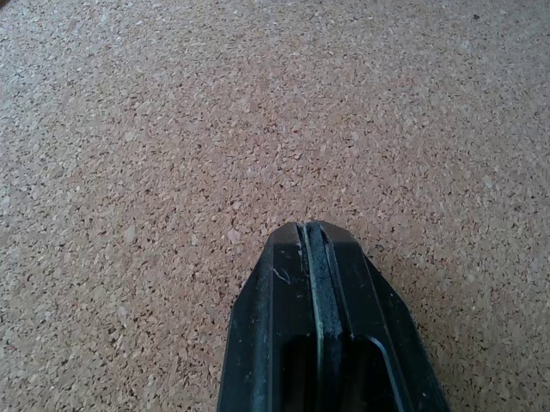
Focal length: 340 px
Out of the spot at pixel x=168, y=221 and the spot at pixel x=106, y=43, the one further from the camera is the spot at pixel x=106, y=43.
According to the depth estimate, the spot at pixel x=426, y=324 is 9.7 centimeters from the camera.
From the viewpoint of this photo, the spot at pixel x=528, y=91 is 13.3 centimeters away.
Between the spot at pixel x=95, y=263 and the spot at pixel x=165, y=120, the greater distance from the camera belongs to the spot at pixel x=165, y=120.
